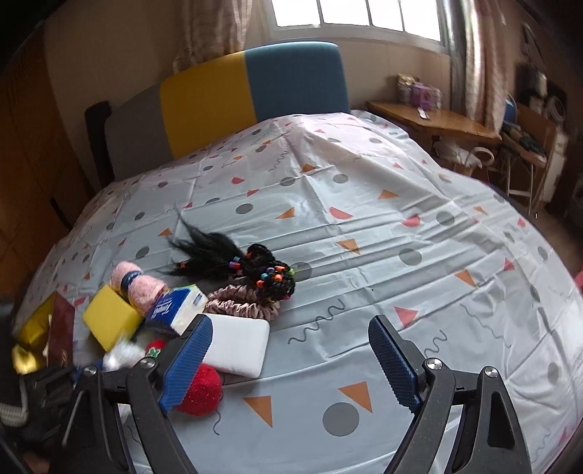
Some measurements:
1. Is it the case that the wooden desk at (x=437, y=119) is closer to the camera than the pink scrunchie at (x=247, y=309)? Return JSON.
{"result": false}
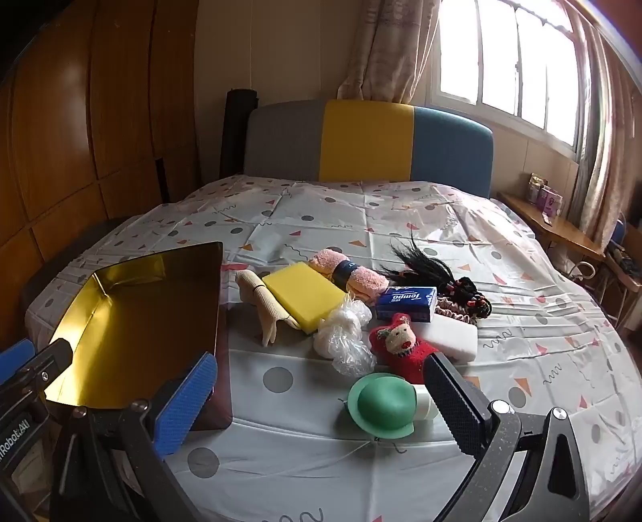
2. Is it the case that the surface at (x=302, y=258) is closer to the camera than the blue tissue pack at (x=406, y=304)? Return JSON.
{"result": false}
